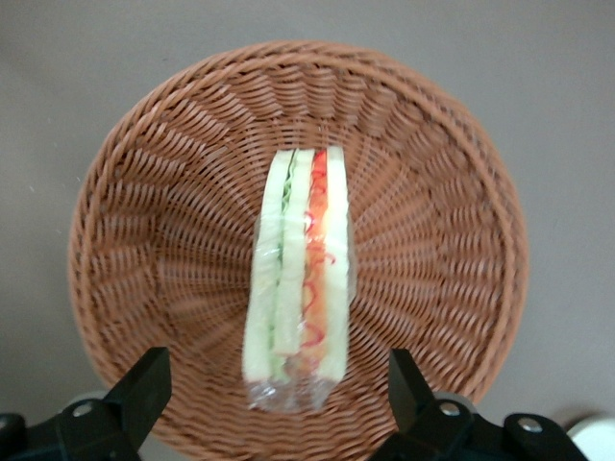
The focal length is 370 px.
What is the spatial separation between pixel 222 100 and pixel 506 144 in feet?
0.690

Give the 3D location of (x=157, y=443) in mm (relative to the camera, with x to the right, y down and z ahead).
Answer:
(-128, 174, 310)

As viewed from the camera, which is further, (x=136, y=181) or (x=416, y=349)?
(x=416, y=349)

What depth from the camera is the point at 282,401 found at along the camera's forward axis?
166mm

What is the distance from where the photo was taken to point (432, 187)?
0.268 meters

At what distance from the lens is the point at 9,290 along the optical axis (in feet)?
0.945

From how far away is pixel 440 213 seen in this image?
27.5 cm

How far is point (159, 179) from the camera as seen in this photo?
0.257m

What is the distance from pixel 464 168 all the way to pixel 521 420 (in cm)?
17.2

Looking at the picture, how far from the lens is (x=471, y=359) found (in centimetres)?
25.1

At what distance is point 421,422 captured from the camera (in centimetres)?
9.9

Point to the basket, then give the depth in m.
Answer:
[174,174], 0.262 m

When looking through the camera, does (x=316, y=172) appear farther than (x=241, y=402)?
No

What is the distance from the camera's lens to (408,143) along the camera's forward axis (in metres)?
0.255

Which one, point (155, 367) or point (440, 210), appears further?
point (440, 210)

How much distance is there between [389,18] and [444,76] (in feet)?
0.188

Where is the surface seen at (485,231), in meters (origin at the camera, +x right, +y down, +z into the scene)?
(0.116, -0.002, 0.245)

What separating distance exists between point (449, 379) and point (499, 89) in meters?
0.214
